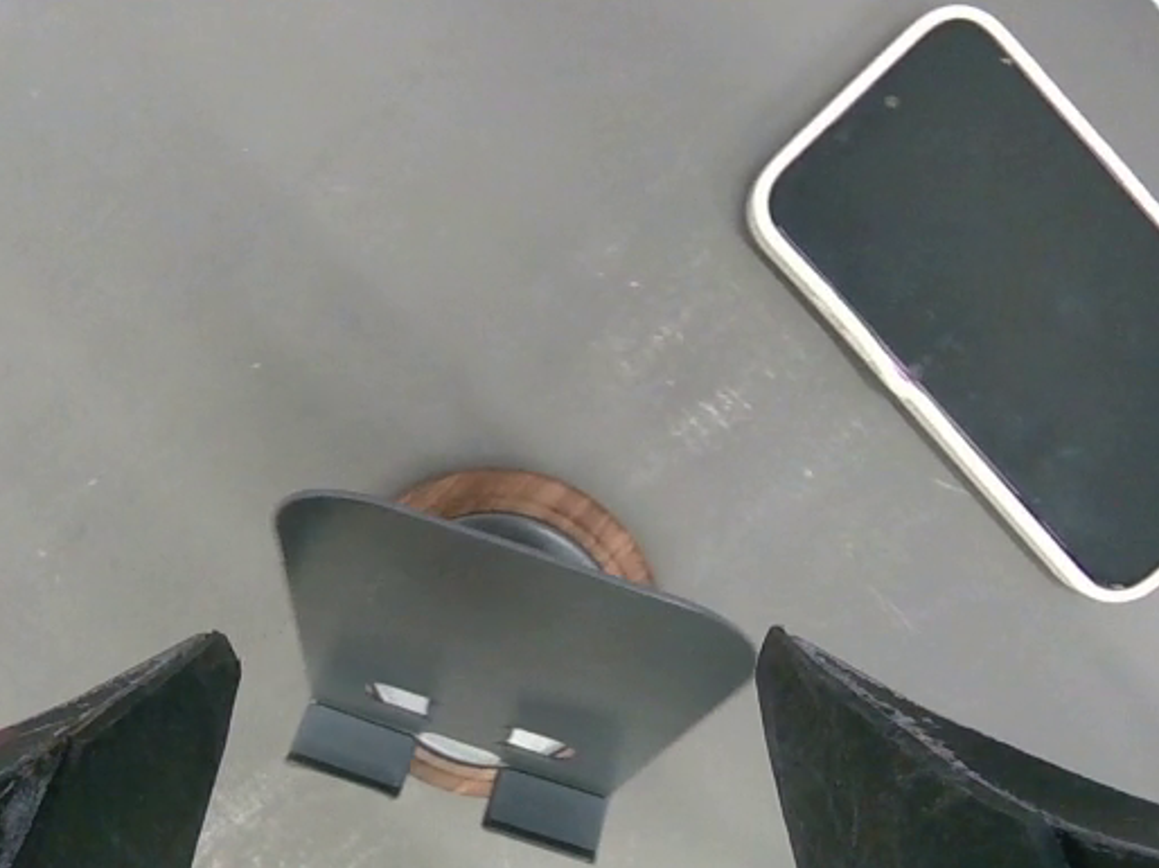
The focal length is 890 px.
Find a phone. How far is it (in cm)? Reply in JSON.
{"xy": [952, 215], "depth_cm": 22.4}
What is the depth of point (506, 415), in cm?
24.4
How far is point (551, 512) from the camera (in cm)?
24.3
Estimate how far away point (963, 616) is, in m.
0.25
